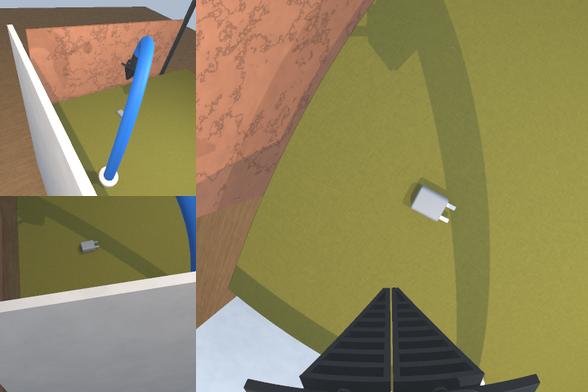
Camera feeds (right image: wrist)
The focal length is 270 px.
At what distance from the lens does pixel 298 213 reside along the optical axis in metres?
0.448

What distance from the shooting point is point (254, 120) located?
678 mm

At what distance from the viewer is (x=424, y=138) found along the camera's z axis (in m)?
0.403

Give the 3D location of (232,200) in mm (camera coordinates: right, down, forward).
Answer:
(-538, 16, 796)

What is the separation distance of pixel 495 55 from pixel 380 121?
0.707 feet

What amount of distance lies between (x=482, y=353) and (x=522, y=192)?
1.075 feet

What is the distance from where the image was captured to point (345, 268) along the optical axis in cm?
45.6

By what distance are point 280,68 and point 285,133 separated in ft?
0.985

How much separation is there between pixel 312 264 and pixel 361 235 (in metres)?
0.112

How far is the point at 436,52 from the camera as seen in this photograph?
14.84 inches

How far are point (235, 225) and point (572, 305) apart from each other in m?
1.451

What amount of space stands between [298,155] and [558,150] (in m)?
0.433

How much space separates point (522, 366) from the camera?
45.6cm

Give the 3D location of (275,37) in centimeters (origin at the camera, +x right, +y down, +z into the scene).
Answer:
(-28.2, -39.0, 54.0)

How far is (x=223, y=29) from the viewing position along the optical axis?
1.250 feet

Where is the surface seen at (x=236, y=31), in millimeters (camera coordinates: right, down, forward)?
(-315, -339, 415)

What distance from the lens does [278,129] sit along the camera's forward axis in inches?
33.08

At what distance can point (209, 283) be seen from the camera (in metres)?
1.359
